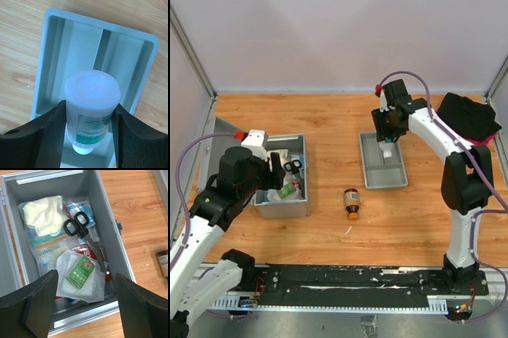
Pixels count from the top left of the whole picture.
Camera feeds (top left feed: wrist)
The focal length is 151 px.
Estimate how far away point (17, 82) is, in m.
0.246
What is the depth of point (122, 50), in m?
0.221
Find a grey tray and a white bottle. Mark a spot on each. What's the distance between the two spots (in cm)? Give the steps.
Grey tray: pixel (54, 52), depth ≈ 22.6 cm
White bottle: pixel (92, 92), depth ≈ 11.8 cm
Gap across the image ≈ 8.0 cm
Depth gap = 22.6 - 11.8 = 10.8 cm
Total distance = √(gap across the image² + depth gap²) = √(8.0² + 10.8²) = 13.4 cm
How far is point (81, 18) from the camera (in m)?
0.178
